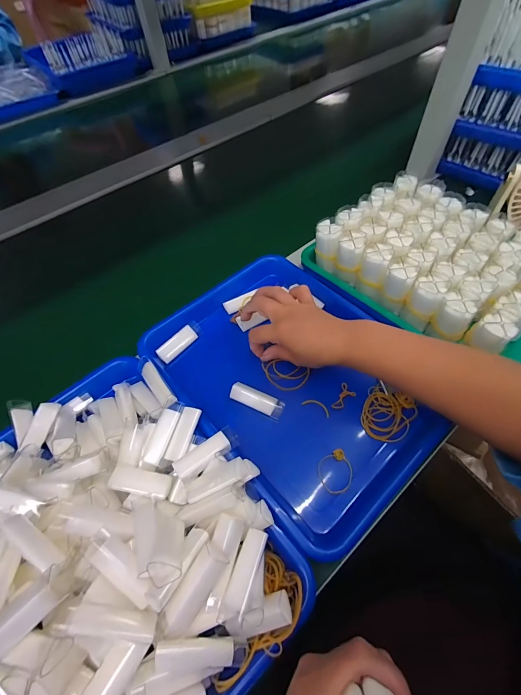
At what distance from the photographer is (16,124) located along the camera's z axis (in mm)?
925

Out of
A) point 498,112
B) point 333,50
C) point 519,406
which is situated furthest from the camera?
point 333,50

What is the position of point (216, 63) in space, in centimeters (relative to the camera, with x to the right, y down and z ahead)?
(-15.2, -100.1, 115.9)

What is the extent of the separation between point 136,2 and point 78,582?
130.5 cm

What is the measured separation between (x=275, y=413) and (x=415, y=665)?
0.333m

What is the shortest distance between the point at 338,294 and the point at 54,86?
1052mm

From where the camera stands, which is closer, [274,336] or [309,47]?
[274,336]

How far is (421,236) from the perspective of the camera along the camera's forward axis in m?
0.389

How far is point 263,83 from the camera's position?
51.96 inches

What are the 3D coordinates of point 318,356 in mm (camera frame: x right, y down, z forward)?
(64, 12, 333)

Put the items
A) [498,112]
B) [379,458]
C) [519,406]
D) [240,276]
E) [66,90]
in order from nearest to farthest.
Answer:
[519,406] → [379,458] → [240,276] → [498,112] → [66,90]

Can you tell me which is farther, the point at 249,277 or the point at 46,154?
the point at 46,154

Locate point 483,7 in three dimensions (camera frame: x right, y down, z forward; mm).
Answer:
(280, -423, 399)

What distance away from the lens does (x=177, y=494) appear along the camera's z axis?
0.942ft

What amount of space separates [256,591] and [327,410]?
0.188 metres

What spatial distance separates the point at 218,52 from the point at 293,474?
1.374m

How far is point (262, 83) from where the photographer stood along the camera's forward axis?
131.4 cm

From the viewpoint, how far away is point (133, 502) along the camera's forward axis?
0.272m

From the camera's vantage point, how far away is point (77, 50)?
0.921 metres

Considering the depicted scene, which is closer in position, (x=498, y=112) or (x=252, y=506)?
(x=252, y=506)

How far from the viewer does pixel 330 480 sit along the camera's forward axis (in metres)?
0.310

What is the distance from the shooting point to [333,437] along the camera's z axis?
1.101 ft

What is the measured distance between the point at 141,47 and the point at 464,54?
986mm
